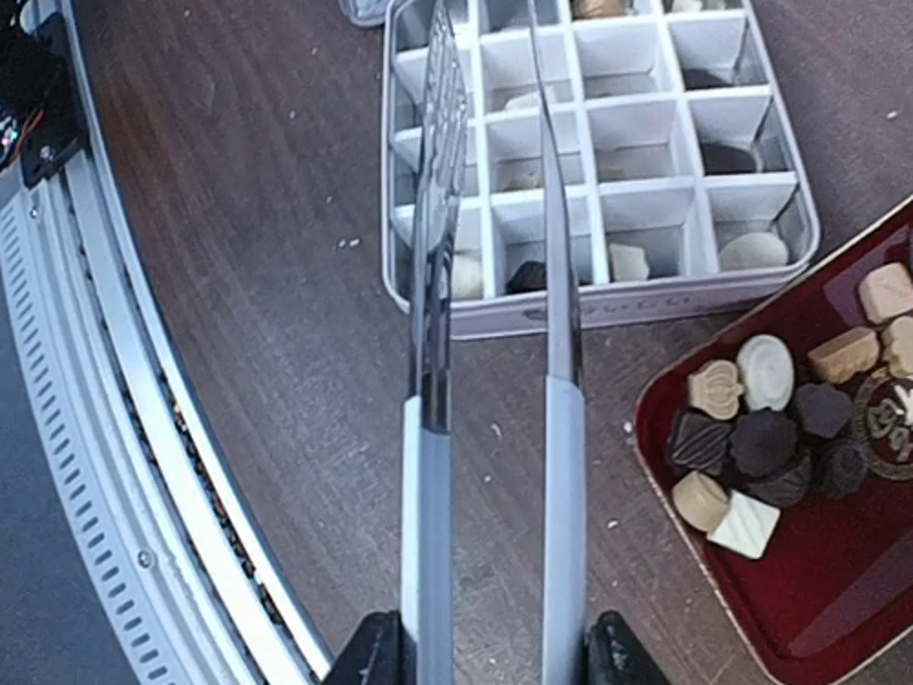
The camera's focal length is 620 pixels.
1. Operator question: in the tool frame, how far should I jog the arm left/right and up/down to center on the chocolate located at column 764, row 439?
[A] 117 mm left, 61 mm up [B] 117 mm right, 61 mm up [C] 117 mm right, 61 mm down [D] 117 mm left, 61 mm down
C
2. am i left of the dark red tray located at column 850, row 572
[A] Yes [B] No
A
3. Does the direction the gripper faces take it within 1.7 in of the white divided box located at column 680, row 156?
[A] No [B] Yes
A
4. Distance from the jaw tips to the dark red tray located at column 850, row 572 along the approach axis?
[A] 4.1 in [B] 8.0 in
A
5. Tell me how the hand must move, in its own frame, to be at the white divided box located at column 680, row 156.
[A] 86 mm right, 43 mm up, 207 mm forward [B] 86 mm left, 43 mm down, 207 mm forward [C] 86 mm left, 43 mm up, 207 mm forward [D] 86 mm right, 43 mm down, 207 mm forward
A
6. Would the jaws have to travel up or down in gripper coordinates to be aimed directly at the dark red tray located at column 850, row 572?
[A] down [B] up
A
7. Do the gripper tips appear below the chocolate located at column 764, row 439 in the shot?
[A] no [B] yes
B
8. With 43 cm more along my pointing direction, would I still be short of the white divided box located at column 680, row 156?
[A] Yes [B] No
B
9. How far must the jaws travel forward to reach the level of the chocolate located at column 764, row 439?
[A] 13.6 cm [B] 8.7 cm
A
